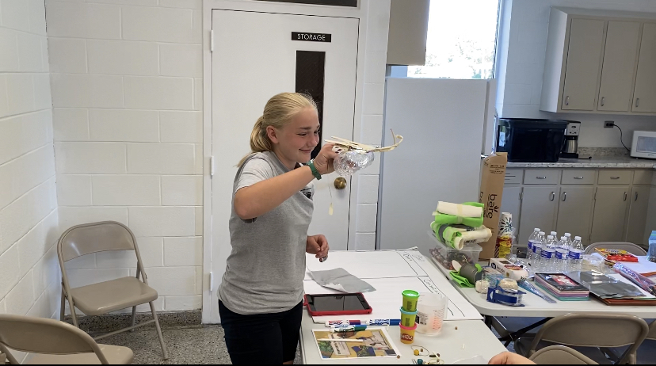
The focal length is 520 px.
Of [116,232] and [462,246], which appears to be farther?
[116,232]

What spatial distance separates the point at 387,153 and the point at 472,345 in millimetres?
2108

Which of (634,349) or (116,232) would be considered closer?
(634,349)

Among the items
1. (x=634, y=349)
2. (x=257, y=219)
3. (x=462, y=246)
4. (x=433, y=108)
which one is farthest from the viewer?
(x=433, y=108)

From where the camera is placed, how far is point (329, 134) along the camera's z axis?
3488mm

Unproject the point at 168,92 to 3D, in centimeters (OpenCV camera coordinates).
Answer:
(-99, -56, 325)

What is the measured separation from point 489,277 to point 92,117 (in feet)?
8.06

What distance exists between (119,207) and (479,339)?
2409 mm

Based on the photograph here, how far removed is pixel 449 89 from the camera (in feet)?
12.2

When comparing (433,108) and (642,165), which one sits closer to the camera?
(433,108)

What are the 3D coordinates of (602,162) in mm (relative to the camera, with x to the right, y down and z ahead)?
(2558, -196, 4887)

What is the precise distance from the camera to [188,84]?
326 centimetres

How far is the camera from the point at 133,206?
3.33 m

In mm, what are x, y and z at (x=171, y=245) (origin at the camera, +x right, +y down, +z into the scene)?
(-1024, 407, 3432)

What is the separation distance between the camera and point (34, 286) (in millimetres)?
2779

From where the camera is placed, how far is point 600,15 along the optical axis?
5.02 meters

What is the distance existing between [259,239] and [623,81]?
15.2 ft

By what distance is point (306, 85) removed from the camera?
3.42 metres

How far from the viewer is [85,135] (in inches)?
126

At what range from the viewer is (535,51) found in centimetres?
512

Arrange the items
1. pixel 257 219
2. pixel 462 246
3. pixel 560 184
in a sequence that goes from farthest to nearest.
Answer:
1. pixel 560 184
2. pixel 462 246
3. pixel 257 219

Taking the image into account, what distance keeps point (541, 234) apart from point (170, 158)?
2229 mm

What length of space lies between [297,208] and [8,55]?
66.2 inches
